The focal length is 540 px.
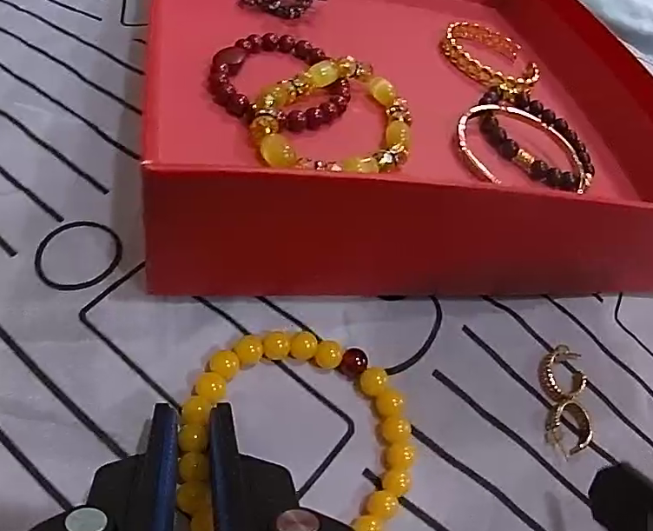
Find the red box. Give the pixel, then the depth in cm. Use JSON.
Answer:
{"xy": [435, 237], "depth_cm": 13.7}

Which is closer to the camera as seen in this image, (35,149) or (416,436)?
(416,436)

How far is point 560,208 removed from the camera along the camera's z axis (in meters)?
0.136

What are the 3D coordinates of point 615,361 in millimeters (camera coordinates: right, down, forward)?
(109, 33, 176)

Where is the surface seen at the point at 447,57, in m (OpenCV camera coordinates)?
(0.069, -0.109, 0.268)

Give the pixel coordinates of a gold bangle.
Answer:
(522,142)

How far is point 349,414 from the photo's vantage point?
13.8 centimetres

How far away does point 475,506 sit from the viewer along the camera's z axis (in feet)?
0.433

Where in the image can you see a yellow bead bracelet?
[383, 411]

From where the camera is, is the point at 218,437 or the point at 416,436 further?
the point at 416,436

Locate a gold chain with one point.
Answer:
[487,50]

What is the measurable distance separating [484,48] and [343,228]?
22.3 centimetres

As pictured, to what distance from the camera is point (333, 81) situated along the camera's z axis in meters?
0.213

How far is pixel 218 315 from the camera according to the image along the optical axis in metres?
0.143

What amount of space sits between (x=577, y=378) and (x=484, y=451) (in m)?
0.049

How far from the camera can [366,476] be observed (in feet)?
0.422

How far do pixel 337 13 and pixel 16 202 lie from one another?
197mm

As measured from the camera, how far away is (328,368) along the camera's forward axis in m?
0.144

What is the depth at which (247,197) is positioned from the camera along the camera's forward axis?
0.369 ft

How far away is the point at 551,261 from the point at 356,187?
0.080 metres

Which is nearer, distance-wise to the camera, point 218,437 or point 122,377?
point 218,437
